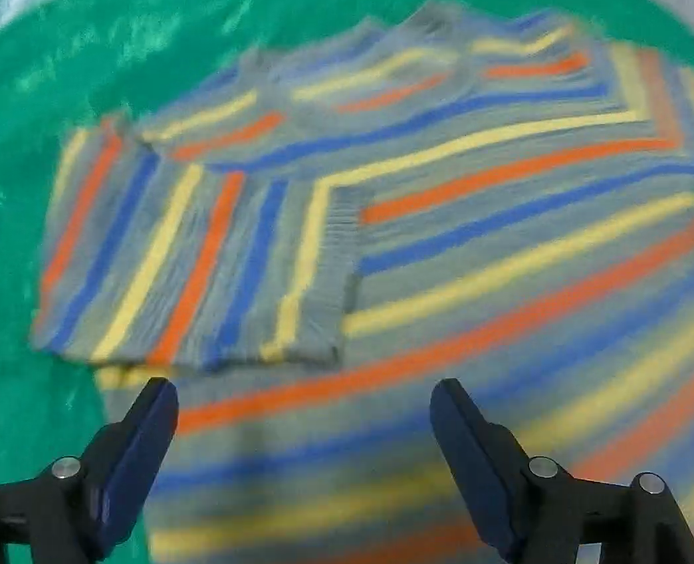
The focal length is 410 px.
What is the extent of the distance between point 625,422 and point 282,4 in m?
0.38

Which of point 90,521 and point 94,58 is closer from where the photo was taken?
point 90,521

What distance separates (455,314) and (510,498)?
0.362 feet

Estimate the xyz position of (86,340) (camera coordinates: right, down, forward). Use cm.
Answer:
(-12.2, 2.8, 16.3)

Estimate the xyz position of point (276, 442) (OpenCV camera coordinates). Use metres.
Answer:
(-0.027, 0.065, 0.155)

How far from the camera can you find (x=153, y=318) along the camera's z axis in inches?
6.78

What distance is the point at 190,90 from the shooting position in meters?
0.25

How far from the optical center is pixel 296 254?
0.617 feet

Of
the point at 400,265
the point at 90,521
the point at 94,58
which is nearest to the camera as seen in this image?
the point at 90,521

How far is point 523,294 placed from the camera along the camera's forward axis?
6.85 inches

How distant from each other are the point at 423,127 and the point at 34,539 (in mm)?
234

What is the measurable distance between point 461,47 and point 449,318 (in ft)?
0.61

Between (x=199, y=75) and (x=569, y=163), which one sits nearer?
(x=569, y=163)

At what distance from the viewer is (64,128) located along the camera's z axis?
0.25 meters

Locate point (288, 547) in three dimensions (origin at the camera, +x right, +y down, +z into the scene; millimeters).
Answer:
(-21, 107, 139)

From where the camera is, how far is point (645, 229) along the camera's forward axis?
18.1 cm

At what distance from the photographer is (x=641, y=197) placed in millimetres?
189

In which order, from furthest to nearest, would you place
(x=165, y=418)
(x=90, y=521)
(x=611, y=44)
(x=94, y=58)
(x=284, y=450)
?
(x=94, y=58) → (x=611, y=44) → (x=284, y=450) → (x=165, y=418) → (x=90, y=521)

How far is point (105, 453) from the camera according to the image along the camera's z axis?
7.0 cm

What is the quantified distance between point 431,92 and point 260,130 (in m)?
0.10

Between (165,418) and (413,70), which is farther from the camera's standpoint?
(413,70)

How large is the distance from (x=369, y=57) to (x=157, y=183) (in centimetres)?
15.3

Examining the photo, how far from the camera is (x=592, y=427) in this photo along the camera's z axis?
0.15 meters
